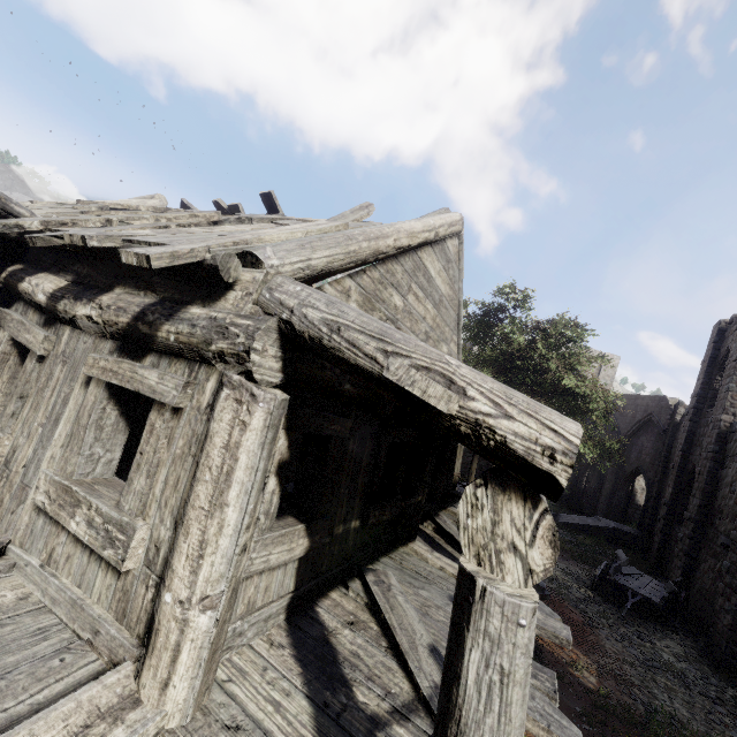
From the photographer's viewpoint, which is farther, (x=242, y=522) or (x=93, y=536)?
(x=93, y=536)

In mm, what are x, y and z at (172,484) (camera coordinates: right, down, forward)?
(-1496, 882, 2809)

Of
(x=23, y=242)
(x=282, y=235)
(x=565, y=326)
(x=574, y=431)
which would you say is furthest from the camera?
(x=565, y=326)

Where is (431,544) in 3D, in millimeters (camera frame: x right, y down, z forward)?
(1275, 3569, 7488)

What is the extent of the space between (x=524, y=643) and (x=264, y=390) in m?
2.14

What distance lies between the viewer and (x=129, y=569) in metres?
2.83

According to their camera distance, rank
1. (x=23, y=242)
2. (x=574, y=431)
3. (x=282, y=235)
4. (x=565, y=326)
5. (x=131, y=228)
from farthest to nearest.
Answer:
1. (x=565, y=326)
2. (x=23, y=242)
3. (x=131, y=228)
4. (x=282, y=235)
5. (x=574, y=431)

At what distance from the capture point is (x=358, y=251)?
13.5 feet

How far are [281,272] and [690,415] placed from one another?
24.4 metres

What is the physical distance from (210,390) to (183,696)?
200 centimetres

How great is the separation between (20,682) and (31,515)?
152cm

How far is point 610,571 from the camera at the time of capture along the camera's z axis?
12.9 m

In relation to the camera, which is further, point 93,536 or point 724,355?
point 724,355

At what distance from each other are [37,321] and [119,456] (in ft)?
7.36

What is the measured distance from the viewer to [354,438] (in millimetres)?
4773

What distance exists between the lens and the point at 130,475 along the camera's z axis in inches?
116

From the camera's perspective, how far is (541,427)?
1.96 meters

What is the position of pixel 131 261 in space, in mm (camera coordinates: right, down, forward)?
(-1668, -751, 2598)

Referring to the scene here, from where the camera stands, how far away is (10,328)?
4457mm

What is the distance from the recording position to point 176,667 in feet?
7.72

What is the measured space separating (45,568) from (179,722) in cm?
180

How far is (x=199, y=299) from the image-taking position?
319 cm

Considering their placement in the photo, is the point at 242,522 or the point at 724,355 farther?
the point at 724,355
